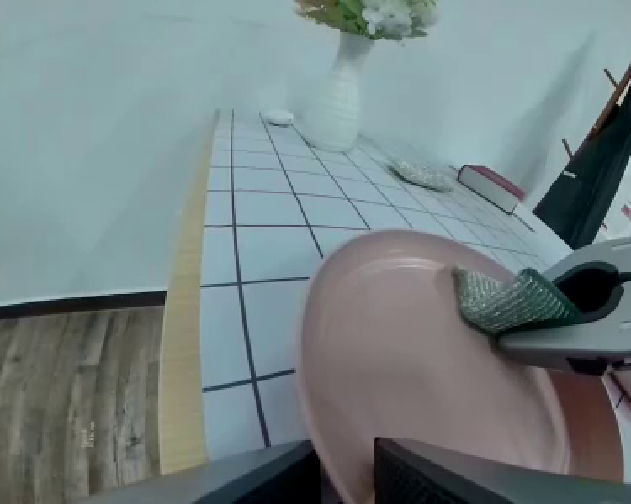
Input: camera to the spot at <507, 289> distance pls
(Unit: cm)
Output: 13.3 centimeters
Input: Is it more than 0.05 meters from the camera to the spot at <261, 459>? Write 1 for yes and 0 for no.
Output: 1
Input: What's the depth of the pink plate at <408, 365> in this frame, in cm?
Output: 12.9 centimeters
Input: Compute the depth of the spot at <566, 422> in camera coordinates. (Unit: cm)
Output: 10.7 centimeters
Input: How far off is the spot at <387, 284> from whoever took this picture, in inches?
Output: 6.8 inches
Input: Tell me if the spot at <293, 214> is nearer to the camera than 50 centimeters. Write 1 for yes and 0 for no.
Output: 1
